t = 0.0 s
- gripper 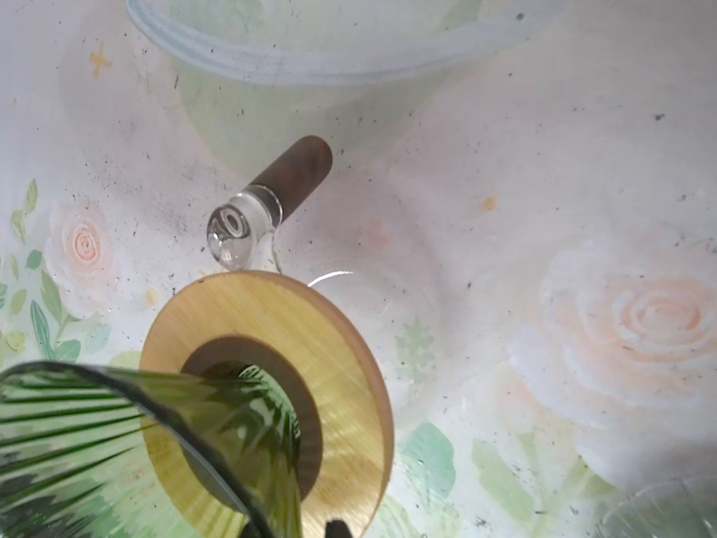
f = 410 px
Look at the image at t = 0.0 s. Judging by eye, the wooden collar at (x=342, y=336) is 119 mm from the camera.
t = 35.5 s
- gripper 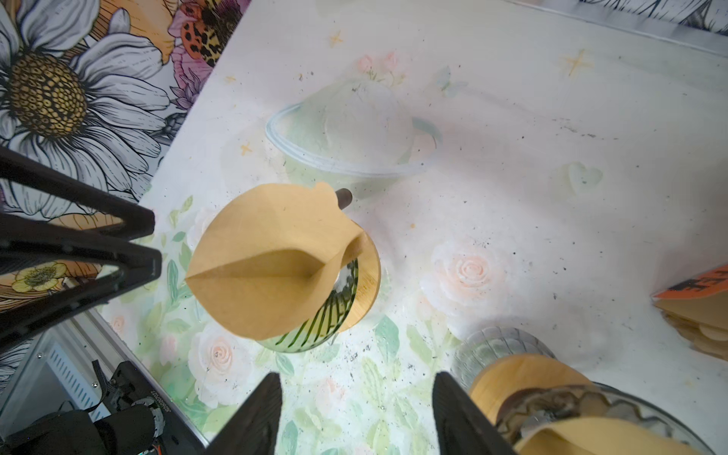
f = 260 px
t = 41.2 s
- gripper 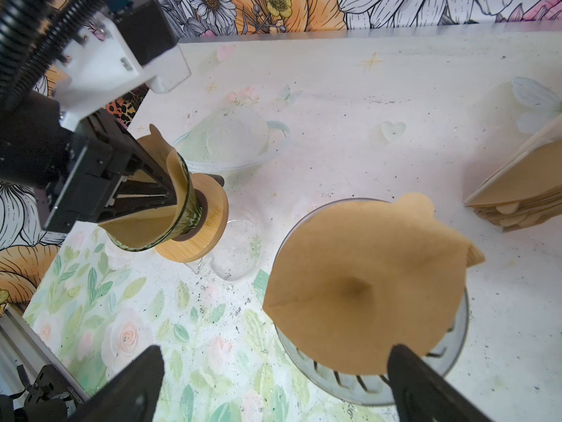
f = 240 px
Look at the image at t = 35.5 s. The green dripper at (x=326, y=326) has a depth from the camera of 152 mm.
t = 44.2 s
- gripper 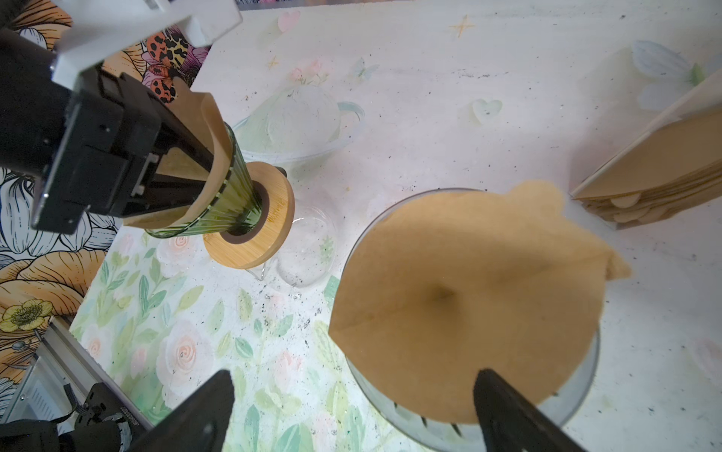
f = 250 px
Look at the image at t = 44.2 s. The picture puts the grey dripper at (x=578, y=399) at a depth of 96 mm.
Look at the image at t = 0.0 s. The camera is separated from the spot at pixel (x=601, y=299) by 210 mm.
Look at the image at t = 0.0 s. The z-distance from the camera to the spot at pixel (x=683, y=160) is 200 mm.
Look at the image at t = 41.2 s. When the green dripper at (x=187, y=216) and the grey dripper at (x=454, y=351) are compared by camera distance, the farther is the green dripper.
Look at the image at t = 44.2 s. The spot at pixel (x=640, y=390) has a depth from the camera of 211 mm.
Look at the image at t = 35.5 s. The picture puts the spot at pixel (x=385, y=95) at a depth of 370 mm.
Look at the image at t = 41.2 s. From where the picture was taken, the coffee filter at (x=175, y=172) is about 196 mm away.
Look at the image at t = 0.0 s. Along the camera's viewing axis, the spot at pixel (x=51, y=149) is 321 mm out.
